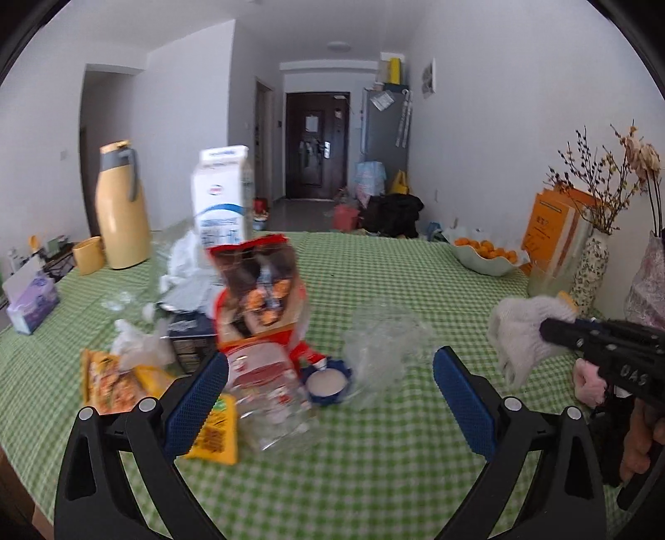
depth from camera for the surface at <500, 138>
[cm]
83.1 cm
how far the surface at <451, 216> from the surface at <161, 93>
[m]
3.504 m
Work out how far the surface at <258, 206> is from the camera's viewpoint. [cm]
314.8 cm
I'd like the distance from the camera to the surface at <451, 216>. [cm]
151.2 cm
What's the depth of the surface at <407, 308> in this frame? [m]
0.379 m
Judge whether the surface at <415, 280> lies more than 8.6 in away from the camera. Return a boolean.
true
